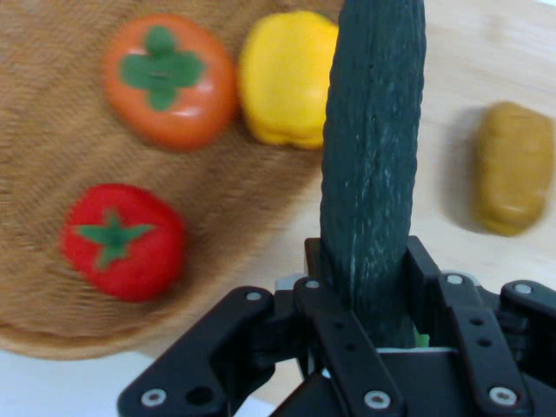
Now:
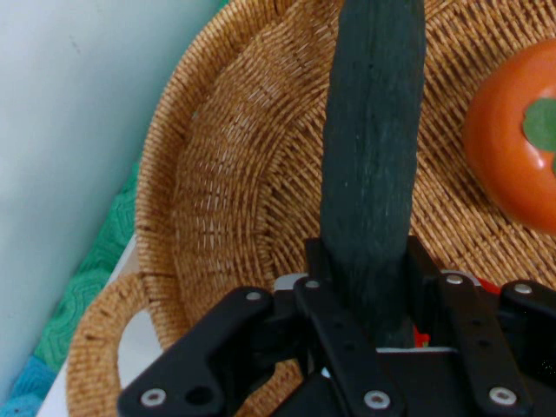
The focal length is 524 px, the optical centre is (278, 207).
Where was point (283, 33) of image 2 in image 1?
out of view
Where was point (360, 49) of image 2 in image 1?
moved
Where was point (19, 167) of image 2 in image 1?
out of view
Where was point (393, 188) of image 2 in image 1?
moved
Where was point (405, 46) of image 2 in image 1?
moved
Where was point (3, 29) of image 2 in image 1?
out of view
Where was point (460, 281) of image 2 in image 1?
on the gripper
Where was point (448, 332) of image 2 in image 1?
on the gripper
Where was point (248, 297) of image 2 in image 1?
on the gripper
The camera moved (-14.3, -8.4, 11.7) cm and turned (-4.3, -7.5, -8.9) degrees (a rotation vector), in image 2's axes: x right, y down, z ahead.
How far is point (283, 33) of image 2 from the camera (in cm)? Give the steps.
In image 1: out of view, so can't triangulate
Depth by eye ≈ 24.7 cm
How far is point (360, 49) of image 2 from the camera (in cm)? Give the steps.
In image 1: it moved, so can't triangulate
Depth by eye ≈ 16.6 cm
